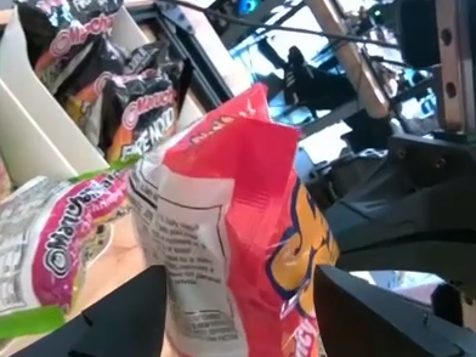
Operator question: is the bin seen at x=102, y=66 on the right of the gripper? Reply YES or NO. NO
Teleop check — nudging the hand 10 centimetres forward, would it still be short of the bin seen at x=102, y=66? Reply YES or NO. YES
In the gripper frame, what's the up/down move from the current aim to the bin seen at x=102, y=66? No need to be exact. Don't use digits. up six centimetres
